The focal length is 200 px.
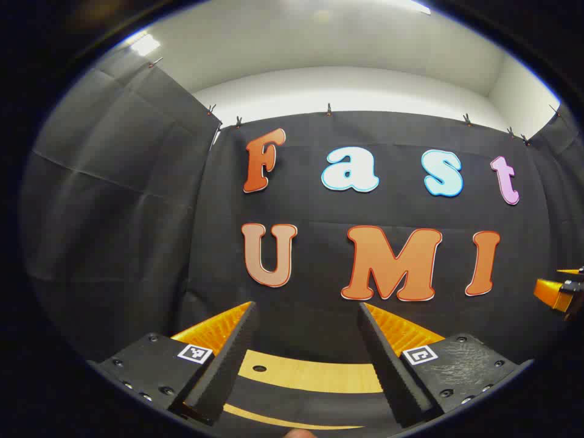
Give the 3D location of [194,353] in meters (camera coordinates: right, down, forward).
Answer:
(-0.045, 0.066, 0.058)

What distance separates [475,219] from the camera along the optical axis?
0.47 metres

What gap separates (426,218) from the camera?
553 millimetres

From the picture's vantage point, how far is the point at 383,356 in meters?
0.06

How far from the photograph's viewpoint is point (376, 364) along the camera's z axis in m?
0.07

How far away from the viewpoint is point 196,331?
0.274ft

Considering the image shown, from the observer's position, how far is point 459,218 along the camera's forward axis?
0.50m

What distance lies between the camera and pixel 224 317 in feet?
0.35

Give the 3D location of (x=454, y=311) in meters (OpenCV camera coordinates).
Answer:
(0.582, 0.385, 0.443)

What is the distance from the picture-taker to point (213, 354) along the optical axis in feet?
0.21

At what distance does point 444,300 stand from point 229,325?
725 mm

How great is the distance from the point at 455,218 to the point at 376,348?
688 mm

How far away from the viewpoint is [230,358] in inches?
2.75

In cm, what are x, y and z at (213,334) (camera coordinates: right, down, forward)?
(-4.6, 7.3, 8.5)
